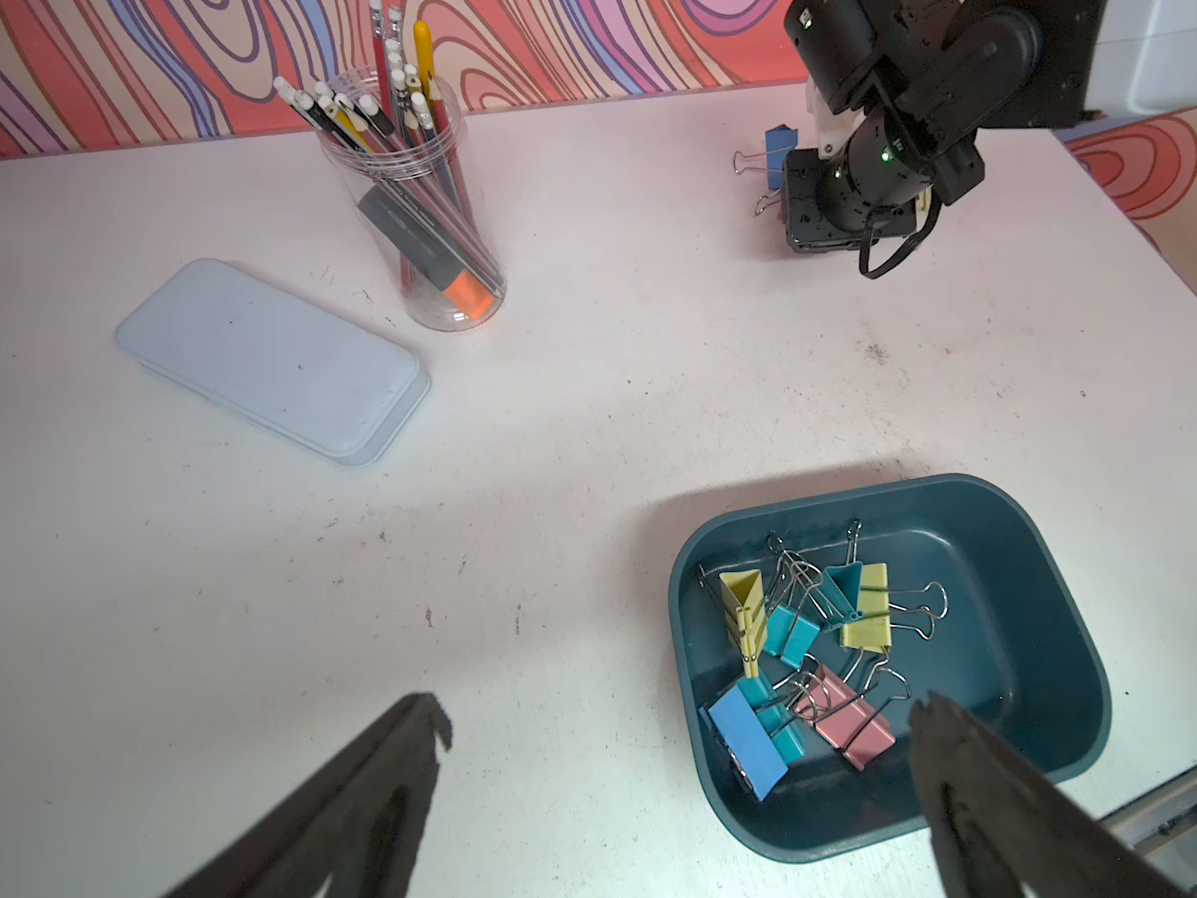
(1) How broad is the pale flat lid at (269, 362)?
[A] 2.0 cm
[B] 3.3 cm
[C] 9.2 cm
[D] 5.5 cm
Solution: [C] 9.2 cm
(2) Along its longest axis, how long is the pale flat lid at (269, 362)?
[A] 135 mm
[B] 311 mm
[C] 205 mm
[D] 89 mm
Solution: [C] 205 mm
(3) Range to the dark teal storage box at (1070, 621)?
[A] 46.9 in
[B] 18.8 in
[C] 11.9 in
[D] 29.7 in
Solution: [C] 11.9 in
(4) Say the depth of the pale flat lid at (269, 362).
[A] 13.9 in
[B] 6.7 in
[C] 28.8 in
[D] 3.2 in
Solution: [A] 13.9 in
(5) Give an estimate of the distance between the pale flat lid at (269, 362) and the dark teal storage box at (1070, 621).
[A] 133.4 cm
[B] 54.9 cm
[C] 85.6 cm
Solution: [B] 54.9 cm
